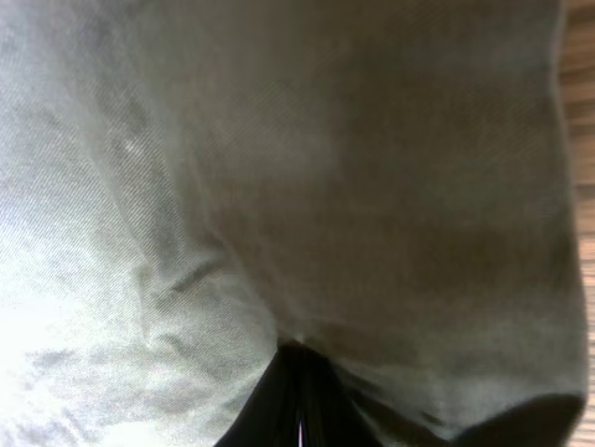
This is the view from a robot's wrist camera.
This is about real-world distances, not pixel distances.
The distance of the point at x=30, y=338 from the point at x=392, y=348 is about 11.1 centimeters.
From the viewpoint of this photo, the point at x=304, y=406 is 7.1 centimeters away.
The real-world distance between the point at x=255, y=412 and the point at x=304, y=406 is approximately 1.2 centimeters.
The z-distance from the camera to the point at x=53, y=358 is 12.7 centimeters.
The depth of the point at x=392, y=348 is 9.9 centimeters.
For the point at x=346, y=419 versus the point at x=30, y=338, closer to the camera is the point at x=346, y=419.
